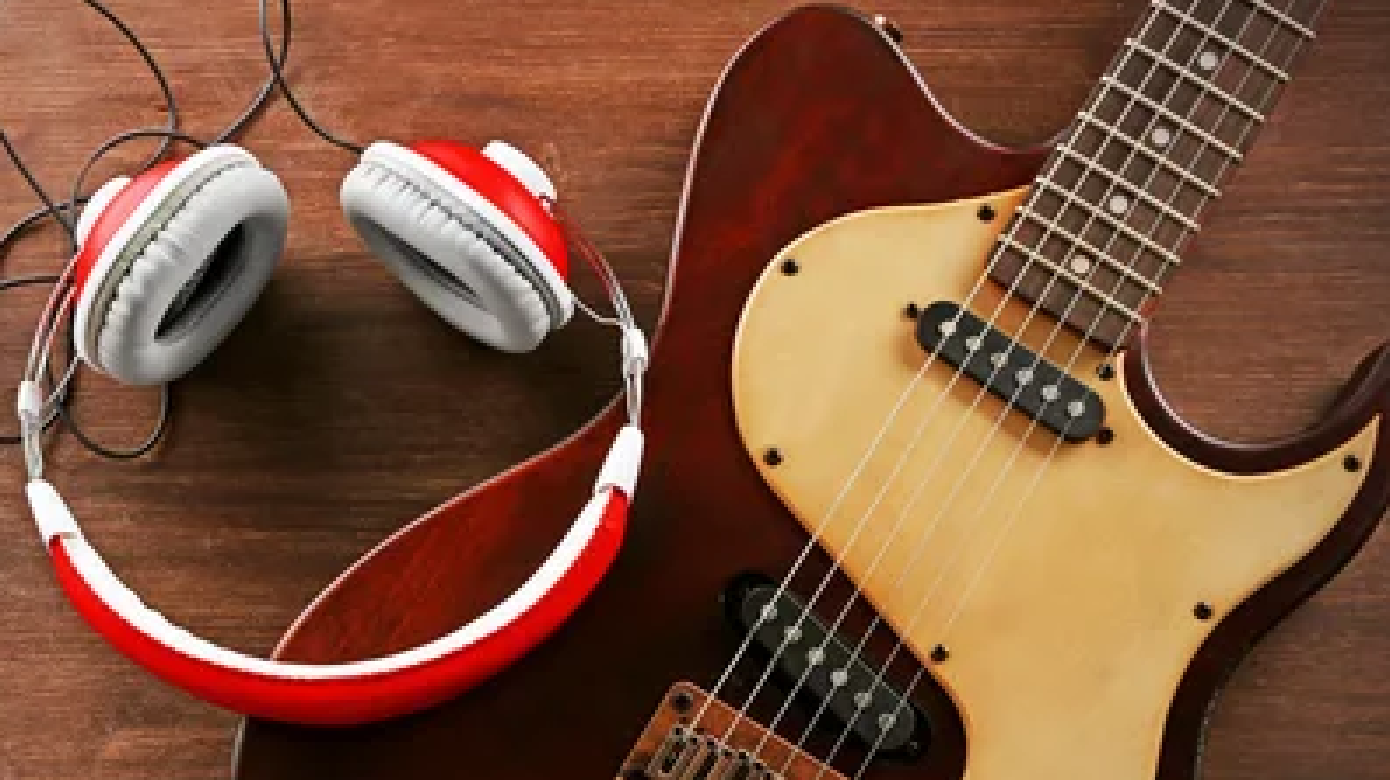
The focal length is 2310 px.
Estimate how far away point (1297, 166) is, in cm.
86.6
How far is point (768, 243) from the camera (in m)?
0.794
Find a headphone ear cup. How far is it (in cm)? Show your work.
Pixel: (180, 267)
Edge pixels: (99, 369), (260, 166)
Apparent span = √((260 − 99)² + (369 − 166)²) = 259 px
Real span ≈ 8.4 cm
Distance from the camera = focal length × real span / apparent span = 2310 × 8.4 / 259 = 74.9 cm
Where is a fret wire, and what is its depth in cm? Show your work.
Pixel: (1090, 253)
Edge pixels: (1006, 236), (1160, 292)
Apparent span = √((1160 − 1006)² + (292 − 236)²) = 164 px
Real span ≈ 5.6 cm
Distance from the camera = focal length × real span / apparent span = 2310 × 5.6 / 164 = 78.9 cm
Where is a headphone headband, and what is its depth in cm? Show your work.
Pixel: (355, 676)
Edge pixels: (103, 634), (607, 571)
Apparent span = √((607 − 103)² + (634 − 571)²) = 508 px
Real span ≈ 16.1 cm
Distance from the camera = focal length × real span / apparent span = 2310 × 16.1 / 508 = 73.2 cm
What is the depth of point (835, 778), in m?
0.761
